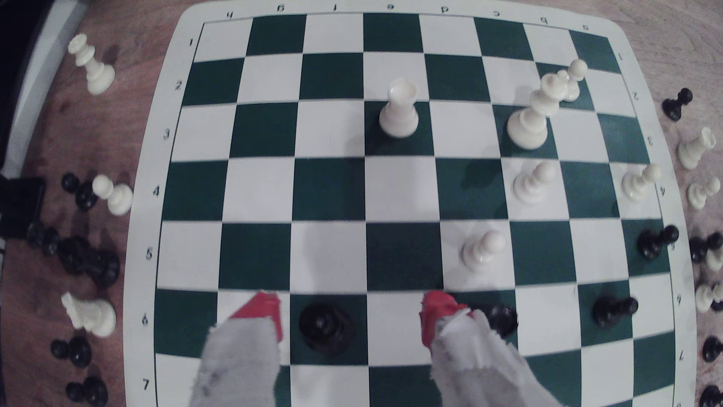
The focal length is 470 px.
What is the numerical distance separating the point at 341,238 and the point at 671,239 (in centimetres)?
18.8

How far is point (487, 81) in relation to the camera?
0.876 feet

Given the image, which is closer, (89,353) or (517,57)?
(89,353)

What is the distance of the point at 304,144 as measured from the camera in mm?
246

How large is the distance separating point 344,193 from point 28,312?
22.4 cm

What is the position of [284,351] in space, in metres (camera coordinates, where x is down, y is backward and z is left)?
(0.066, -0.209, 0.045)

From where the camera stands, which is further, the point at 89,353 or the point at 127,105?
the point at 127,105

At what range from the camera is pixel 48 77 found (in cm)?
25.9

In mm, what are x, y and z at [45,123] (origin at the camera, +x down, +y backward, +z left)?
(-67, -247, 248)

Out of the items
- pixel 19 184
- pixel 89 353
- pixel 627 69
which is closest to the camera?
pixel 89 353

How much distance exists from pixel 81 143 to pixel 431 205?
8.97 inches

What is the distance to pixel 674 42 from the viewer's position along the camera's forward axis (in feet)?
0.998

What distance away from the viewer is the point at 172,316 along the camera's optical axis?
0.211 m

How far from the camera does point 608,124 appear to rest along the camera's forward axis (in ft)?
0.863

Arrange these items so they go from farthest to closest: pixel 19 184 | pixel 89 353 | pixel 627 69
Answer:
pixel 627 69 > pixel 19 184 > pixel 89 353

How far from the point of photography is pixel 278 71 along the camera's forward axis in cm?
26.2

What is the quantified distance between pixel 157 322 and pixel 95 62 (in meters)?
0.176

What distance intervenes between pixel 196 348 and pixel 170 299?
0.095 feet

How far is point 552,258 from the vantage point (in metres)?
0.231

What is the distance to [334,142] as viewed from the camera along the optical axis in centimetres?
24.7

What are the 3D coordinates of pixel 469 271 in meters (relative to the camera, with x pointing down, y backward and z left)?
(0.029, -0.226, -0.044)

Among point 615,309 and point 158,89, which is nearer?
point 615,309

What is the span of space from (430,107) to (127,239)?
0.188m
